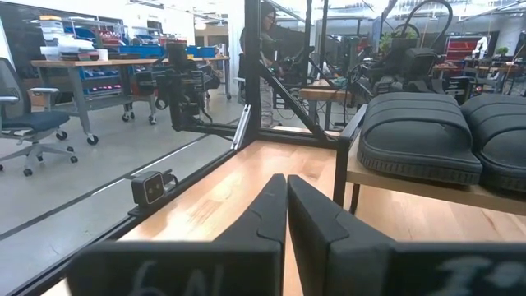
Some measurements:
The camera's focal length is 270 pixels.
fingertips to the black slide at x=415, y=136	18.0 cm
